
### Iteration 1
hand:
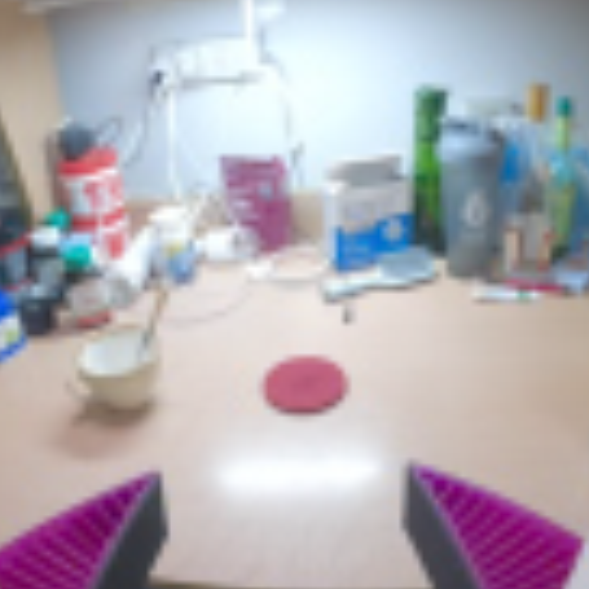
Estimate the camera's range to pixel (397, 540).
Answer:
Approximately 17.2 inches.
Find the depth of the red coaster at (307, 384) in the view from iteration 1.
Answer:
Approximately 24.4 inches.

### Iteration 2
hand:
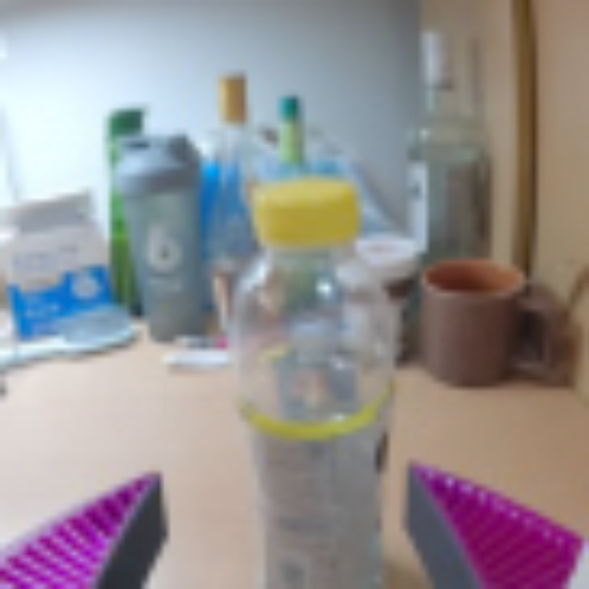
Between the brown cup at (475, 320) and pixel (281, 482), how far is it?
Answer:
Approximately 11.6 inches.
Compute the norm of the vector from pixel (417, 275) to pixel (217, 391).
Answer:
Approximately 8.9 inches.

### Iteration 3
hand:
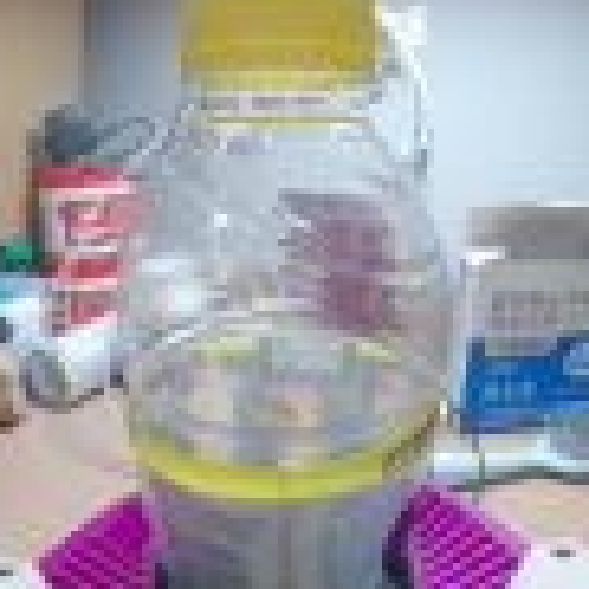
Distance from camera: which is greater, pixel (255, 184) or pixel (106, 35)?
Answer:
Pixel (106, 35).
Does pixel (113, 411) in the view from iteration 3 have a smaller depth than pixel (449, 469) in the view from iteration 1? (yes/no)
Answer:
Yes.
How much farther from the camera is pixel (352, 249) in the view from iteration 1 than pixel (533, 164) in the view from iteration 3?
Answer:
10.3 inches.
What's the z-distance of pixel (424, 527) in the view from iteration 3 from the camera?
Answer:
Approximately 4.3 inches.
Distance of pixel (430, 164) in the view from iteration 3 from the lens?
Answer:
Approximately 23.9 inches.
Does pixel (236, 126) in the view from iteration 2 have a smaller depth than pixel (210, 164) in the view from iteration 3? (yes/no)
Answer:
No.
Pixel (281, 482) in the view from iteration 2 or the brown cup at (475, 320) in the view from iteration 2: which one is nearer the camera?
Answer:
Pixel (281, 482) in the view from iteration 2.
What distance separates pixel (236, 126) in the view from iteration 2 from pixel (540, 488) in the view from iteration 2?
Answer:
Approximately 16.9 inches.
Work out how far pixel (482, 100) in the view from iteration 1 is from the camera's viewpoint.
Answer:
Approximately 36.0 inches.
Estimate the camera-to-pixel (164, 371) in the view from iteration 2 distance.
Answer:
Approximately 22.1 inches.
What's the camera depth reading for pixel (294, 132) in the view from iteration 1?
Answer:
Approximately 39.3 inches.
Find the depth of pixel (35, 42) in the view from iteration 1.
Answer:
Approximately 30.5 inches.
